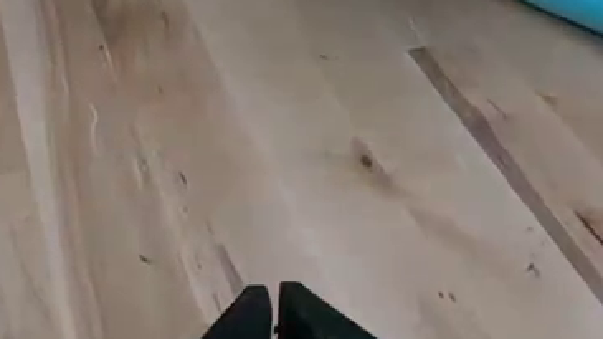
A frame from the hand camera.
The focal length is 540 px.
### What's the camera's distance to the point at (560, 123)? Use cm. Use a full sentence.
The camera is separated from the point at (560, 123) by 25.3cm.

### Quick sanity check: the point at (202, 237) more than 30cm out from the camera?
no

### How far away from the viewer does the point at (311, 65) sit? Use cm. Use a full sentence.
The distance from the camera to the point at (311, 65) comes out to 25.3cm.

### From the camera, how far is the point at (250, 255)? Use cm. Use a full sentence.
The camera sees the point at (250, 255) at a depth of 18.7cm.

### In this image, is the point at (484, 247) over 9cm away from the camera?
yes

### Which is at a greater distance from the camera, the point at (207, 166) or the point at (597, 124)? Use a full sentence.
Checking the point at (207, 166) against the point at (597, 124), the farther from the camera turns out to be the point at (597, 124).

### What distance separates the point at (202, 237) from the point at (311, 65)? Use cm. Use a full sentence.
Going straight from the point at (202, 237) to the point at (311, 65) covers 10.5cm.

